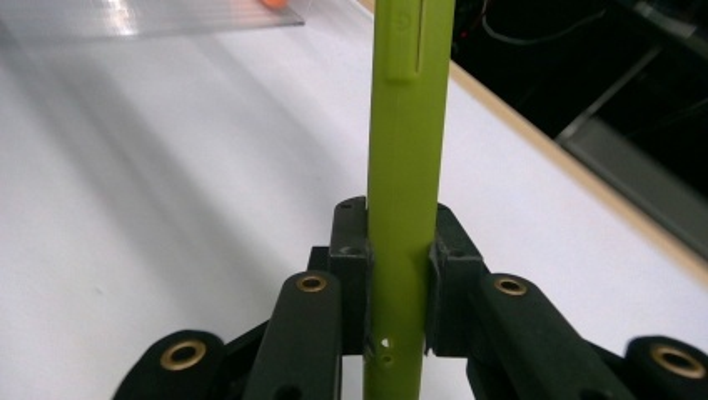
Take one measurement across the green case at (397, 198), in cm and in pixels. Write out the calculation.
Real size: about 1.4 cm
Edges: (368, 197), (437, 201)
Apparent size = sqrt((437 - 368)^2 + (201 - 197)^2) = 69 px
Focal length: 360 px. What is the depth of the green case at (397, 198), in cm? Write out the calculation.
Depth = focal length * real size / apparent size = 360 * 1.4 / 69 = 7.3 cm
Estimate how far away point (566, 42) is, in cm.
115.2
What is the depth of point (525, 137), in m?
0.433
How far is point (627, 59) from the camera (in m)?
1.115
